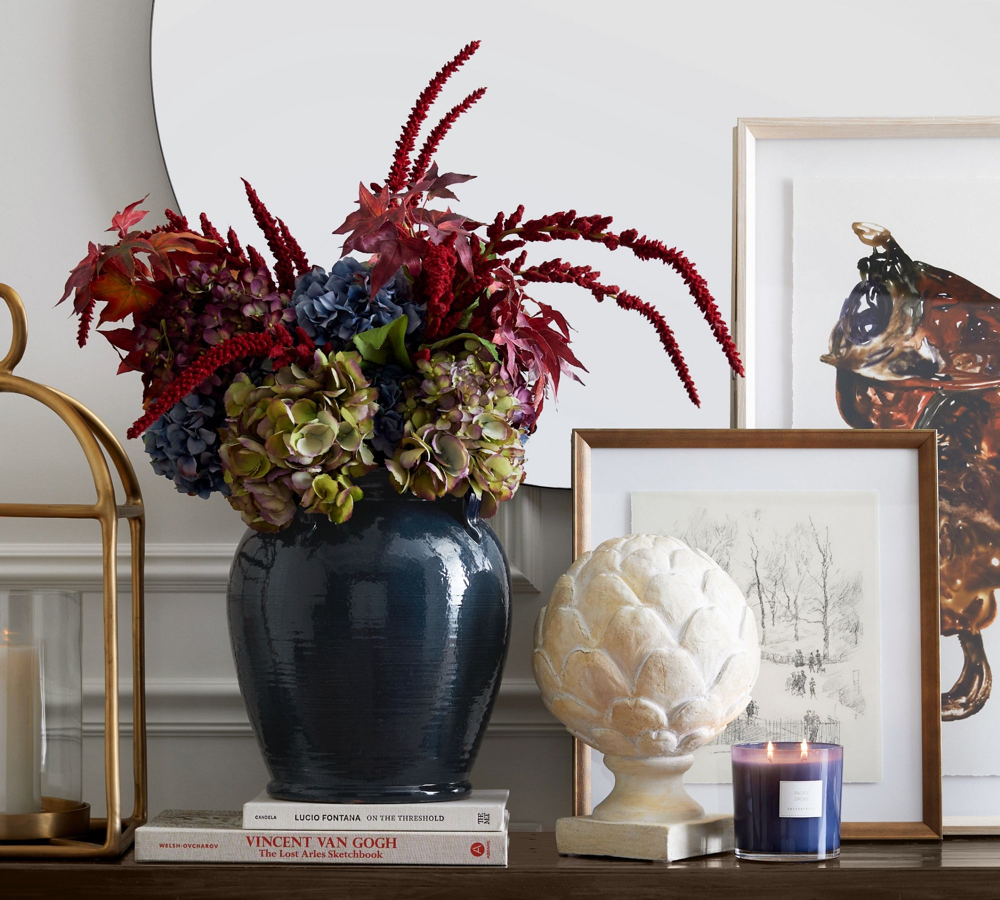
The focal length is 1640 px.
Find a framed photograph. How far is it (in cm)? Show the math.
Position in the image: (801, 594)
Edges: (699, 429), (939, 834)
Span in pixels = √((939 − 699)² + (834 − 429)²) = 471 px
Actual span ≈ 46.1 cm
Depth = focal length × actual span ÷ span in pixels = 1640 × 46.1 ÷ 471 = 160.5 cm
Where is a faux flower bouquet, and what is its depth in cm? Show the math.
Position in the image: (355, 341)
Edges: (80, 341), (710, 296)
Span in pixels = √((710 − 80)² + (341 − 296)²) = 632 px
Actual span ≈ 54.6 cm
Depth = focal length × actual span ÷ span in pixels = 1640 × 54.6 ÷ 632 = 141.7 cm
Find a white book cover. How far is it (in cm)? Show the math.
Position in the image: (306, 842)
Edges: (135, 836), (504, 851)
Span in pixels = √((504 − 135)² + (851 − 836)²) = 369 px
Actual span ≈ 31.7 cm
Depth = focal length × actual span ÷ span in pixels = 1640 × 31.7 ÷ 369 = 140.9 cm
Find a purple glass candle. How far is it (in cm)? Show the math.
Position in the image: (787, 800)
Edges: (785, 859), (789, 741)
Span in pixels = √((789 − 785)² + (859 − 741)²) = 118 px
Actual span ≈ 10.1 cm
Depth = focal length × actual span ÷ span in pixels = 1640 × 10.1 ÷ 118 = 140.4 cm
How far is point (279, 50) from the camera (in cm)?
178.1
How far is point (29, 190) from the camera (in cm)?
181.0
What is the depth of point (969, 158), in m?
1.700
